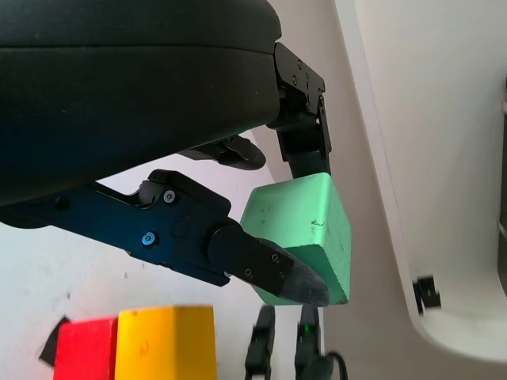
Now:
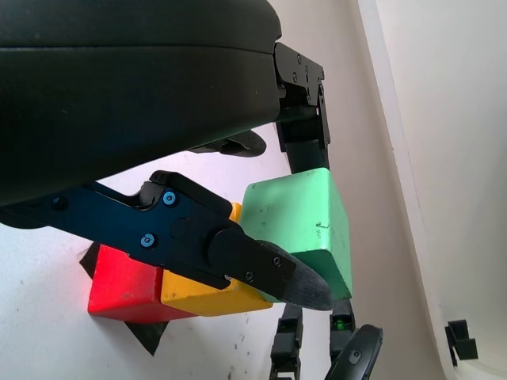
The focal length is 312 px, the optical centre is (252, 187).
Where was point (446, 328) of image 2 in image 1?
[414, 284]
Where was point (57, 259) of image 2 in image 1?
[15, 364]
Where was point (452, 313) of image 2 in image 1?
[420, 269]
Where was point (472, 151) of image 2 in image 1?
[440, 131]
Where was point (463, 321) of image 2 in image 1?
[430, 277]
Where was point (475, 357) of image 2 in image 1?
[439, 305]
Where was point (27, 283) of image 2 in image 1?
out of view
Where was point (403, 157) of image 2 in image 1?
[372, 142]
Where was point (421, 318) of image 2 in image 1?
[392, 277]
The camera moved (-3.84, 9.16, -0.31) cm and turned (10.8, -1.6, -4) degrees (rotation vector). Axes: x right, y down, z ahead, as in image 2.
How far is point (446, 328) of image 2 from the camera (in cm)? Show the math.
In image 1: (414, 284)
Lens distortion: small
With the camera's turn undone = (414, 284) rotated by (-10.8, 1.6, 4) degrees = (430, 369)
Disparity in y = 369 − 328 = 41 px
Pixels from centre = 369 − 187 = 182 px
Depth = (focal length × move down − pixels from centre × move ahead) ÷ disparity = (312 × 9.16 − 182 × (-0.31)) ÷ 41 = (2857.92 − (-56.42)) ÷ 41 = 2914.34 ÷ 41 = 71.1 cm
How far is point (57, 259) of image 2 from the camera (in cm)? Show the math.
In image 1: (15, 364)
Lens distortion: small
With the camera's turn undone = (15, 364) rotated by (-10.8, 1.6, 4) degrees = (-17, 427)
Disparity in y = 427 − 259 = 168 px
Pixels from centre = 427 − 187 = 240 px
Depth = (focal length × move down − pixels from centre × move ahead) ÷ disparity = (312 × 9.16 − 240 × (-0.31)) ÷ 168 = (2857.92 − (-74.4)) ÷ 168 = 2932.32 ÷ 168 = 17.5 cm
